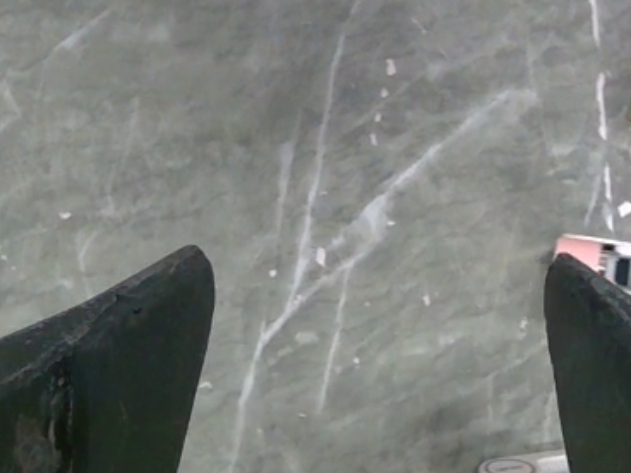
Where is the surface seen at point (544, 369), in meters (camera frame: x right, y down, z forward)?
(0.102, 0.059, 0.325)

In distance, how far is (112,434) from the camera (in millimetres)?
105

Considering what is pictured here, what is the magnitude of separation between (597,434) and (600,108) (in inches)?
9.85

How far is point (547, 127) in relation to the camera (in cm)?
31.9

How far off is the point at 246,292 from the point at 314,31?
0.351 feet

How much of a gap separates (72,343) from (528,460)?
267 millimetres

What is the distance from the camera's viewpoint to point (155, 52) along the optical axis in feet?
0.929

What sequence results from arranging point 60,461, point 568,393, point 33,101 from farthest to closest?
point 33,101, point 568,393, point 60,461

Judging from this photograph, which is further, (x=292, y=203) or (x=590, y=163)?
(x=590, y=163)

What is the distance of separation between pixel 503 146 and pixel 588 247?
0.057 metres

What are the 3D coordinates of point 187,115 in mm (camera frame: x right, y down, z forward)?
(-48, -46, 287)

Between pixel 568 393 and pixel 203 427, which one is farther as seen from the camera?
pixel 203 427

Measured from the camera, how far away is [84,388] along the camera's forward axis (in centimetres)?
9.6

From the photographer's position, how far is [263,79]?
29.2 centimetres

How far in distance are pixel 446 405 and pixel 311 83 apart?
0.146m

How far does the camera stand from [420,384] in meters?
0.313

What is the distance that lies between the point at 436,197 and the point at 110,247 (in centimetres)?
13.0

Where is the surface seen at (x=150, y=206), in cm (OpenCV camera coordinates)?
(-6.1, -1.2, 28.7)

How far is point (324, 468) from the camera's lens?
0.306 m

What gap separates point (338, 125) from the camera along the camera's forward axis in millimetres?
299

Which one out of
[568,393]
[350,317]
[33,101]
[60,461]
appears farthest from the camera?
[350,317]

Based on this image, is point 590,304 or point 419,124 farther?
point 419,124

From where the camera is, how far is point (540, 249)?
0.321 meters
